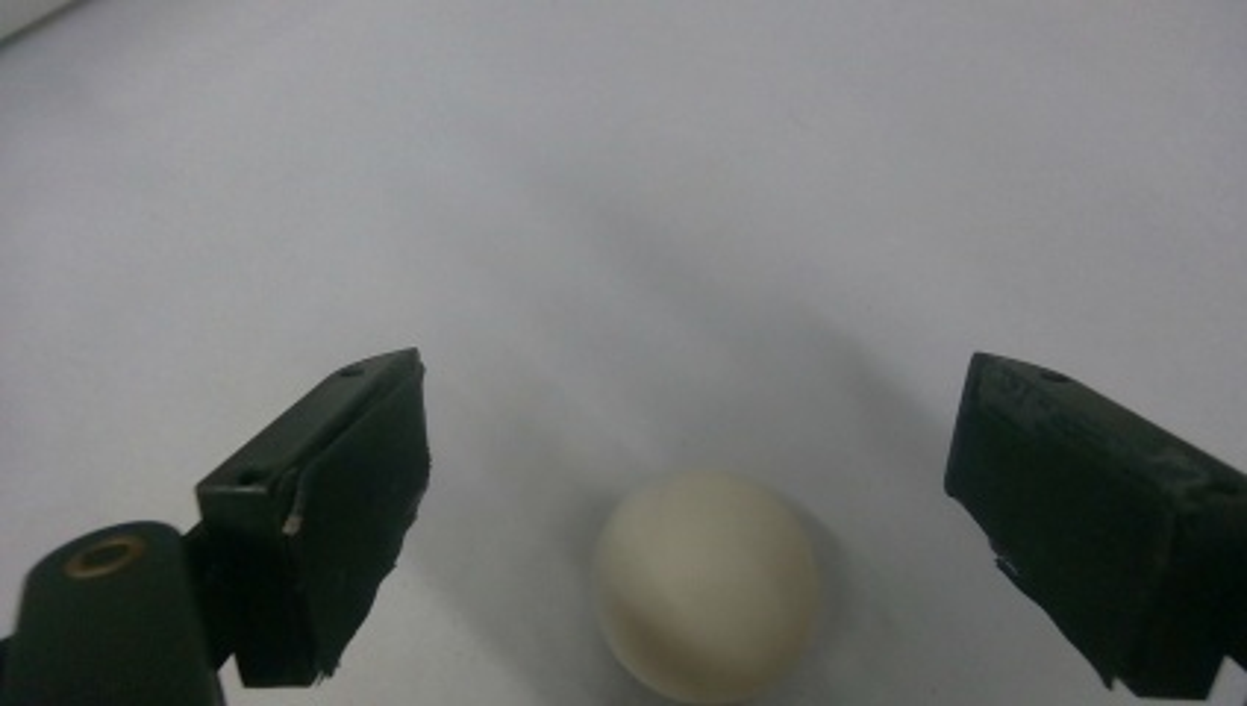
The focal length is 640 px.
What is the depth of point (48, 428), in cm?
15.1
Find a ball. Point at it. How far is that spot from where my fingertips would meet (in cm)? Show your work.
Where the fingertips would meet: at (673, 389), depth ~ 11.2 cm
Ball: at (707, 598), depth ~ 9.9 cm
Forward = object depth - fingertip depth = 9.9 - 11.2 = -1.3 cm
Right of the fingertips ~ 0.4 cm
Down from the fingertips ~ 3.1 cm
Distance = sqrt(forward**2 + right**2 + down**2) = sqrt((-1.3)**2 + 0.4**2 + 3.1**2) = 3.4 cm
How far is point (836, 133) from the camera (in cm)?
18.3
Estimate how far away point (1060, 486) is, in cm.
7.5
